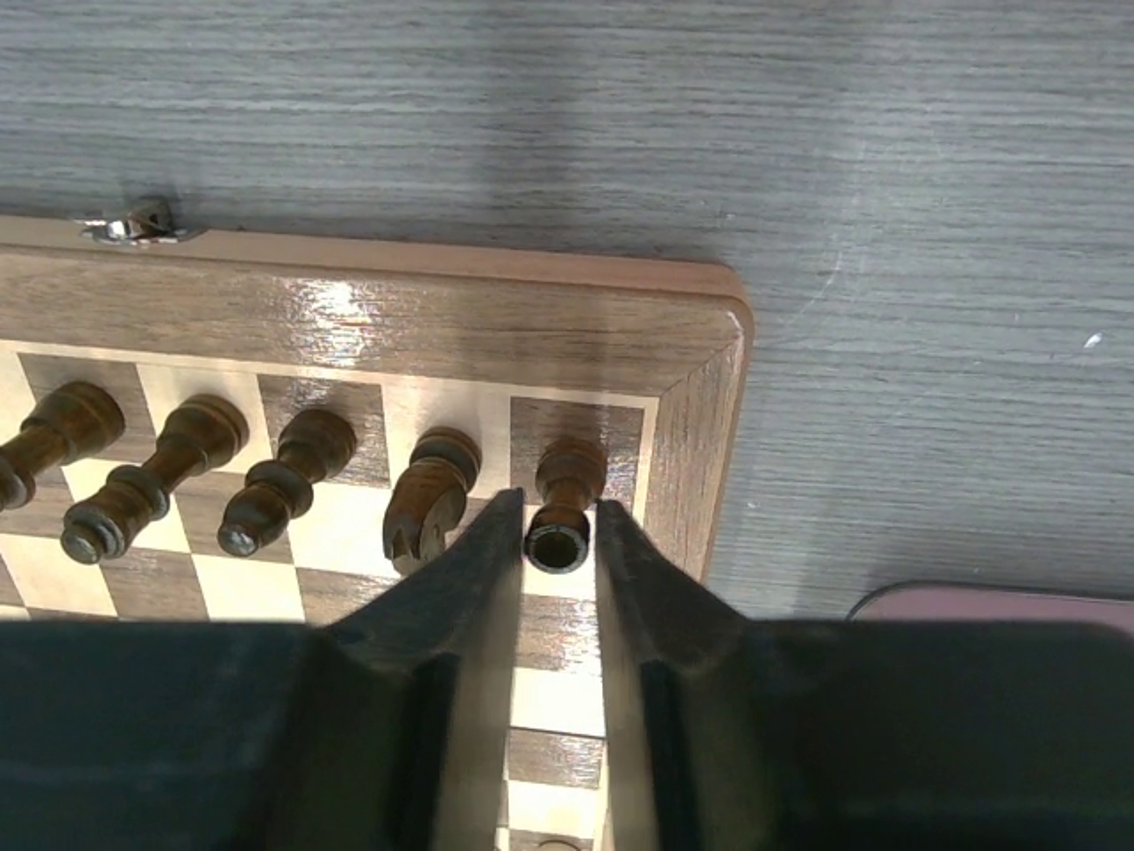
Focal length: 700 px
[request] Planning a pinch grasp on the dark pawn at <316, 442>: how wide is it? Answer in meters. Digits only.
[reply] 0.014
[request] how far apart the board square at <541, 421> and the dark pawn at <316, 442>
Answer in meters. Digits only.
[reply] 0.052
